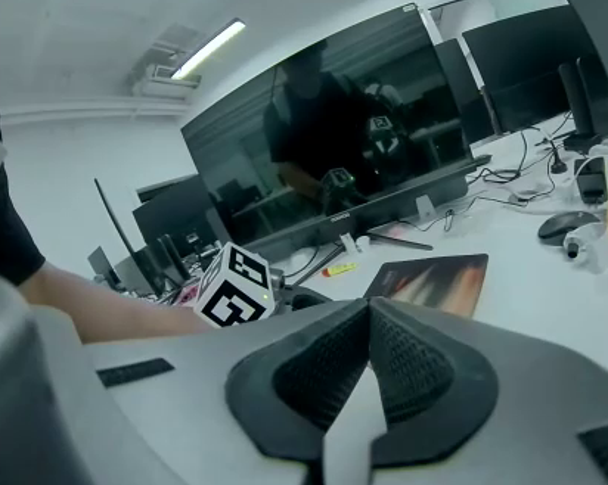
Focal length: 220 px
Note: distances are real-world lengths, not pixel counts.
Query: Please give distance of the spot at pixel column 285, row 201 from the spot at pixel column 512, row 310. A rough figure will do.
Result: Looks like 46 cm.
Query: depth from camera for the spot at pixel column 512, row 310
A rough figure will do.
Result: Estimated at 18 cm.
Query: Quick one: the spot at pixel column 285, row 201 nearer the lens than the spot at pixel column 459, row 294?
Result: no
Query: If I'm looking through this camera, how far away is the spot at pixel column 171, row 182? A rough figure will do.
Result: I'd say 351 cm.
Query: When you look at this picture and think about how far things are from the camera, which would you say is nearer, the spot at pixel column 459, row 159 or the spot at pixel column 428, row 72?
Result: The nearer one is the spot at pixel column 428, row 72.
Query: Please tell me the depth of the spot at pixel column 475, row 257 as seen from the camera. A rough figure will do.
Result: 27 cm or so.
Query: What's the 3D distance the spot at pixel column 459, row 294 to the spot at pixel column 475, row 257? A rough figure will do.
Result: About 7 cm, straight-line.
